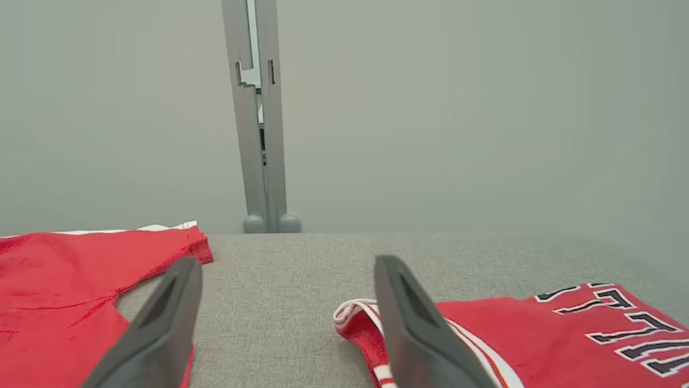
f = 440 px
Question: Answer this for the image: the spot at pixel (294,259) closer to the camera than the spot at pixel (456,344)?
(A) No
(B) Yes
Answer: (A) No

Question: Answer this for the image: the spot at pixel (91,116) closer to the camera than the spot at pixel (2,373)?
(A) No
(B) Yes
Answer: (A) No

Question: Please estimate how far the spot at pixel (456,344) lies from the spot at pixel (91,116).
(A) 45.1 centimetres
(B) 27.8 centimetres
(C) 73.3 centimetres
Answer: (C) 73.3 centimetres

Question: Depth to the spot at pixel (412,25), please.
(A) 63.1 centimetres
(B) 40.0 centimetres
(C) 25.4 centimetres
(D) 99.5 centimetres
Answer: (A) 63.1 centimetres

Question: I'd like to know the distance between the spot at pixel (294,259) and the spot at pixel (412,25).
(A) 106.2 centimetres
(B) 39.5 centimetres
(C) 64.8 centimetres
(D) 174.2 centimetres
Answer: (B) 39.5 centimetres

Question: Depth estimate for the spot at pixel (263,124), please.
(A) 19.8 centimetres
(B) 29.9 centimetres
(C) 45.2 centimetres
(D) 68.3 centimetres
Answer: (D) 68.3 centimetres

